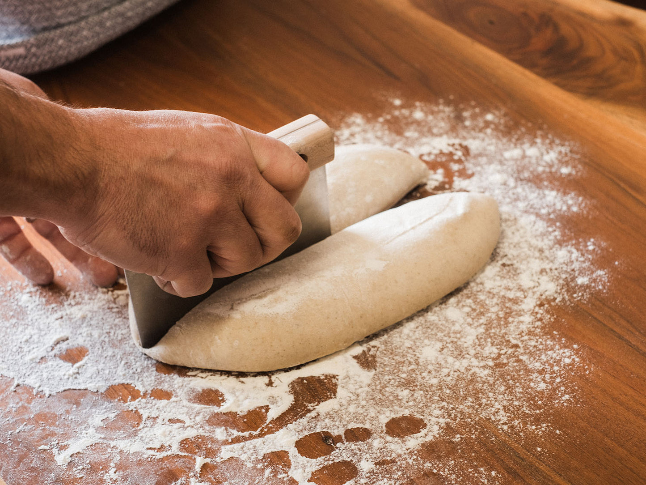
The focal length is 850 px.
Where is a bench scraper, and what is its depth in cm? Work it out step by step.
Pixel: (307, 207)
Edge pixels: (139, 332), (332, 151)
Size in pixels = sqrt((332 - 139)**2 + (332 - 151)**2) = 265 px
True size ~ 14.1 cm
Distance = focal length * true size / size in pixels = 850 * 14.1 / 265 = 45.2 cm
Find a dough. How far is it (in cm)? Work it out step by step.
Pixel: (338, 287)
Edge pixels: (154, 357), (498, 218)
Size in pixels = sqrt((498 - 154)**2 + (357 - 218)**2) = 371 px
True size ~ 20.5 cm
Distance = focal length * true size / size in pixels = 850 * 20.5 / 371 = 47.0 cm
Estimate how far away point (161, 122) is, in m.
0.405
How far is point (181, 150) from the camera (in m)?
0.400
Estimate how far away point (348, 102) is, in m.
0.618
